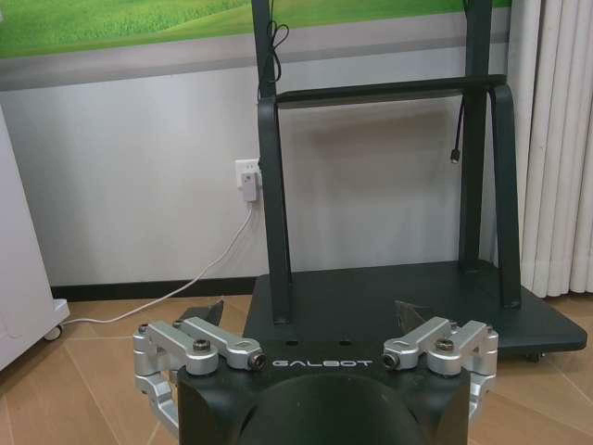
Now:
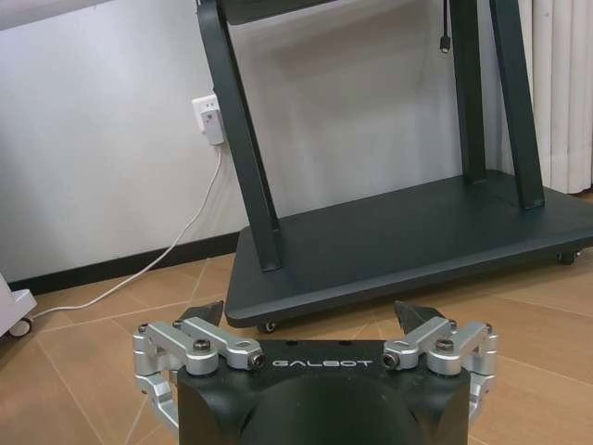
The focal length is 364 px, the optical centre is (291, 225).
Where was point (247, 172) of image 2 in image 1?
[275, 238]
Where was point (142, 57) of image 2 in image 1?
[201, 120]
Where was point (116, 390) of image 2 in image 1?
[135, 405]
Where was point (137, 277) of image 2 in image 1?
[159, 302]
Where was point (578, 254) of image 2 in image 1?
[543, 355]
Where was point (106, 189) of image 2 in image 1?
[146, 221]
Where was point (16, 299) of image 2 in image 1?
[56, 307]
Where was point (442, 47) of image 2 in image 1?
[452, 158]
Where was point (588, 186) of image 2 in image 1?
[566, 292]
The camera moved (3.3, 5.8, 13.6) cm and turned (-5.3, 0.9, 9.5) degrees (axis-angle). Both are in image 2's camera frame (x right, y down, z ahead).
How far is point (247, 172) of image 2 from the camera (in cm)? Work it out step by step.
Same point in image 1: (275, 238)
Lens distortion: small
With the camera's turn undone = (275, 238) rotated by (5.3, -0.9, -9.5) degrees = (269, 207)
Shift in y = 207 - 172 = 35 px
Pixels from centre = 207 - 225 = -18 px
Depth = (focal length * move down - pixels from centre * move ahead) / shift = (364 * 5.8 - (-18) * 13.6) / 35 = (2111.2 - (-244.8)) / 35 = 2356 / 35 = 67.3 cm
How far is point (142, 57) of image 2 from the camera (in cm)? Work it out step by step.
Same point in image 1: (201, 120)
Lens distortion: small
With the camera's turn undone = (201, 120) rotated by (5.3, -0.9, -9.5) degrees = (173, 100)
Shift in y = 100 - 57 = 43 px
Pixels from centre = 100 - 225 = -125 px
Depth = (focal length * move down - pixels from centre * move ahead) / shift = (364 * 5.8 - (-125) * 13.6) / 43 = (2111.2 - (-1700)) / 43 = 3811.2 / 43 = 88.6 cm
